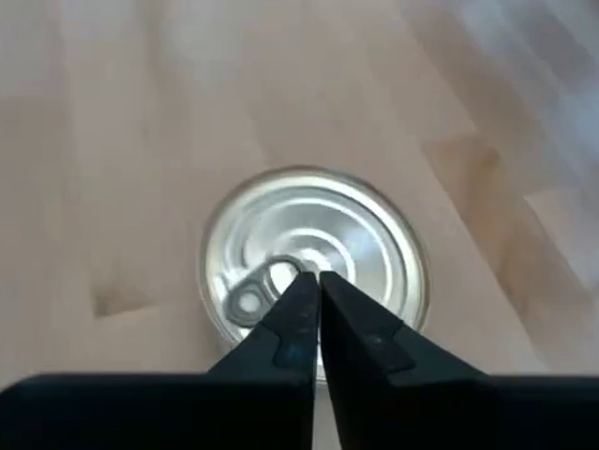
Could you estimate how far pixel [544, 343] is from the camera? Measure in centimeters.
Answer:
I'd say 20.8 centimeters.
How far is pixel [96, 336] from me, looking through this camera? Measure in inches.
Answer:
Approximately 6.6 inches.
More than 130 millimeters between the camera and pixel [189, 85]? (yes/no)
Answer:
yes
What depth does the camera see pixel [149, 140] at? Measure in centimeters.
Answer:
About 21.8 centimeters from the camera.
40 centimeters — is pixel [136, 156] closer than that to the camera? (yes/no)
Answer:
yes
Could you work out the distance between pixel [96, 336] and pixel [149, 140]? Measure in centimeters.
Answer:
Looks like 10.6 centimeters.
